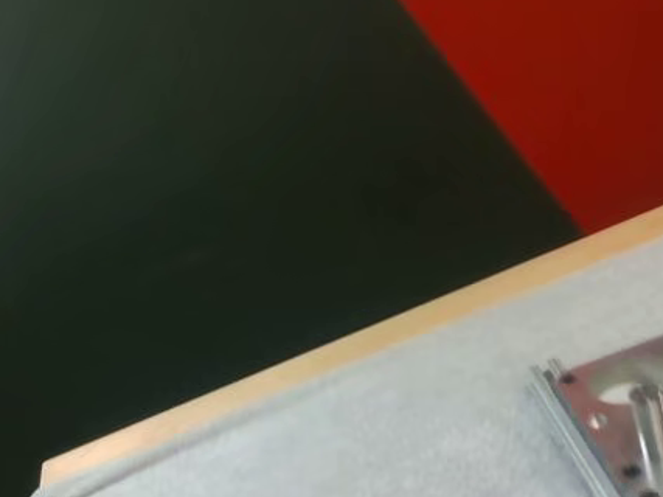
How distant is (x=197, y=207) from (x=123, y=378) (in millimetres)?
231

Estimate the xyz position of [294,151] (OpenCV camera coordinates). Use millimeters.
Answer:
(-41, -108, 1063)

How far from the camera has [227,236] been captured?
3.556 feet

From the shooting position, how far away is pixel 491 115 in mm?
1101

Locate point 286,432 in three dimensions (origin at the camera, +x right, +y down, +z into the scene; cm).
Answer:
(-3.6, 14.6, 74.5)

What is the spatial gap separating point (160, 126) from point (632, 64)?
547 mm

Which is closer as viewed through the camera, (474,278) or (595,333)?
(595,333)

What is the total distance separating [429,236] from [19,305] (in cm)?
47.8

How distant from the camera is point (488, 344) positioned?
75.8 centimetres

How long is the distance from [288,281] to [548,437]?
53.4 cm

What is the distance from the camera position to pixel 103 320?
3.578 feet

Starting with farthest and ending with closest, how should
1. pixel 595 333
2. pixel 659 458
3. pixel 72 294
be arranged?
1. pixel 72 294
2. pixel 595 333
3. pixel 659 458

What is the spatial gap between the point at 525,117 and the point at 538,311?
0.399 metres

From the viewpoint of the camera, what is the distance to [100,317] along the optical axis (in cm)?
108.9

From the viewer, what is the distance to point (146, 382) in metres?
1.134

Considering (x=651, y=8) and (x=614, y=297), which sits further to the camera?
(x=651, y=8)

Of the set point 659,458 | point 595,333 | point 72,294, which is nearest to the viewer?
point 659,458

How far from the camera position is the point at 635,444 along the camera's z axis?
0.524 m

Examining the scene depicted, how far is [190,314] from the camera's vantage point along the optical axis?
111.2 centimetres

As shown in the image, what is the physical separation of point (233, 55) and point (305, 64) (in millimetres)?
76

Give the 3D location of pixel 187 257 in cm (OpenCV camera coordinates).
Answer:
(-16.4, 1.0, 108.2)

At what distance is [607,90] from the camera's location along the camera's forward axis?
1.122 m

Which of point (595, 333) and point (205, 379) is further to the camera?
point (205, 379)
